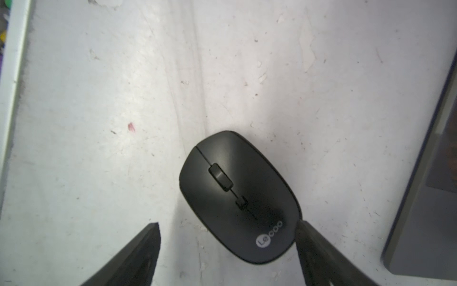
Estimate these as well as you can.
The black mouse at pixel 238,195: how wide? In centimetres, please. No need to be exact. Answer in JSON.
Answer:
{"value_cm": 6}
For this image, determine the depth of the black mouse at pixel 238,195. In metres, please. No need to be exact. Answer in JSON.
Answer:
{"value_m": 0.10}
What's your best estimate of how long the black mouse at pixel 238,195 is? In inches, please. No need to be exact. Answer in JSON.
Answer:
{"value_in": 3}
